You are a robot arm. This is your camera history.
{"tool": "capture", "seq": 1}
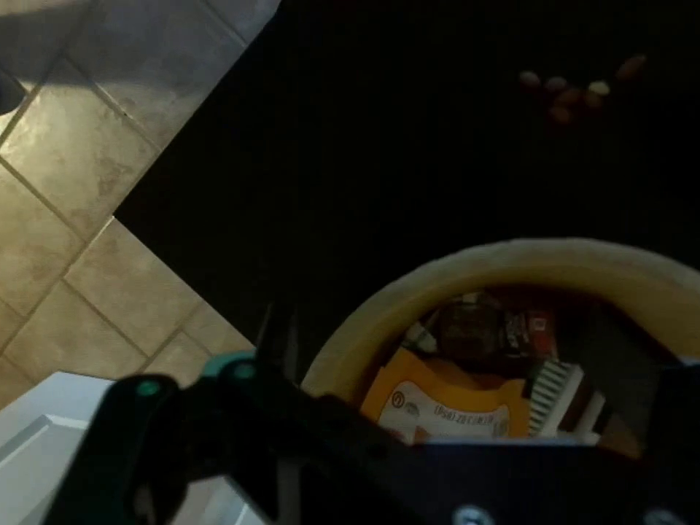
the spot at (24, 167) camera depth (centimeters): 129.1
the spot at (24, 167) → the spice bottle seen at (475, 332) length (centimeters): 129.3
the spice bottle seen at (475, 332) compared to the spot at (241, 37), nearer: spice bottle seen at (475, 332)
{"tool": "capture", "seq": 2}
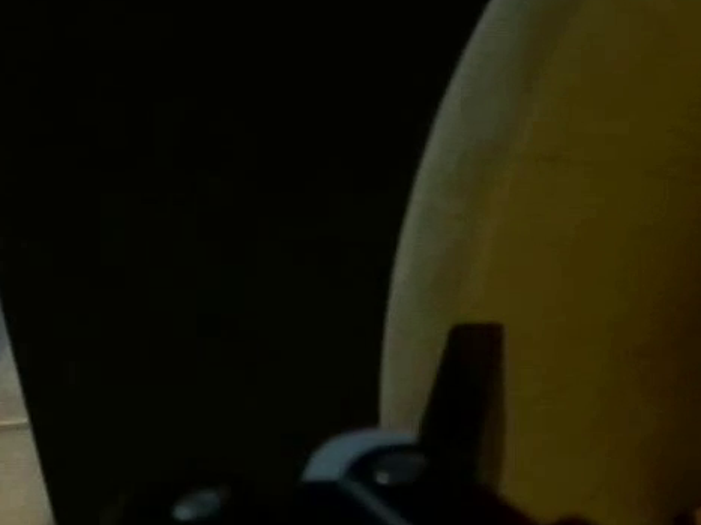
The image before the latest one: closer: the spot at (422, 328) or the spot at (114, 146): spot at (422, 328)
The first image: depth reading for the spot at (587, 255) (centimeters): 28.8
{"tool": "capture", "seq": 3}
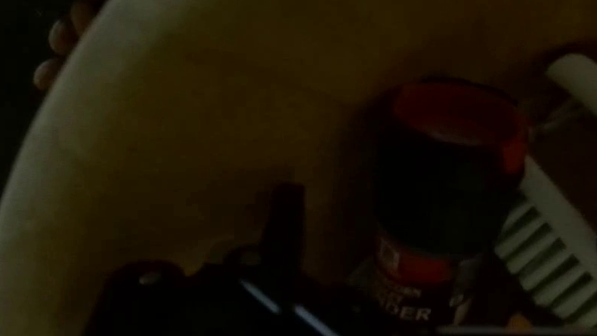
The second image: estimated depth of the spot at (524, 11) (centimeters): 17.6
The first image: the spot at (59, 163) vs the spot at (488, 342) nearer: spot at (488, 342)
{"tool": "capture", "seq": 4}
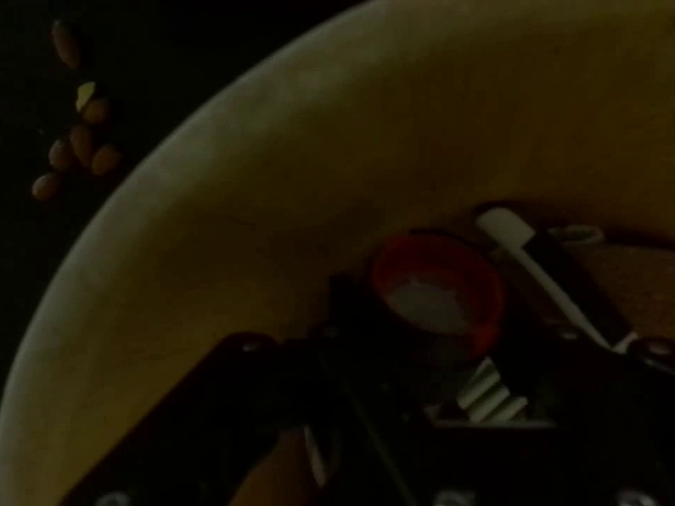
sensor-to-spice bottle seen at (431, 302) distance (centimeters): 15.4
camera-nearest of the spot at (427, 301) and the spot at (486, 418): spot at (427, 301)
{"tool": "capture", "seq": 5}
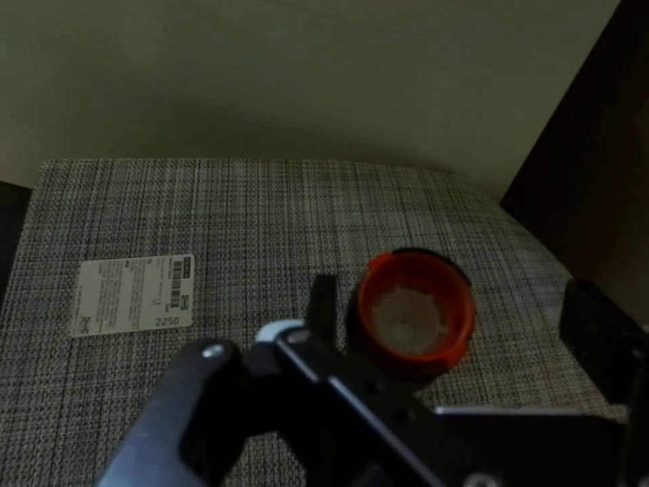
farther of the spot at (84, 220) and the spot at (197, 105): spot at (197, 105)
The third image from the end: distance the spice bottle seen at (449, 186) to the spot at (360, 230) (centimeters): 7.4
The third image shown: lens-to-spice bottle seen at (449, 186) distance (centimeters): 14.3
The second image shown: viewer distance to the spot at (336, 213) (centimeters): 36.1
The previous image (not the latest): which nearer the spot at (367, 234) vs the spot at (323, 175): spot at (323, 175)
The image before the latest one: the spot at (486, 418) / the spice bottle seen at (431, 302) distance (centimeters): 6.1
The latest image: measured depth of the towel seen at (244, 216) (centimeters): 31.5
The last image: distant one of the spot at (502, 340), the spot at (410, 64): spot at (410, 64)
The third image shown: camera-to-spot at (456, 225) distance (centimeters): 14.9
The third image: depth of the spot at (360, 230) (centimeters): 21.2
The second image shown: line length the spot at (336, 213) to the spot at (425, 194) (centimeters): 17.4
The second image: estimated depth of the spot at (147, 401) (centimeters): 40.0
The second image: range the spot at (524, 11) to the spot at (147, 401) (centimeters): 25.8
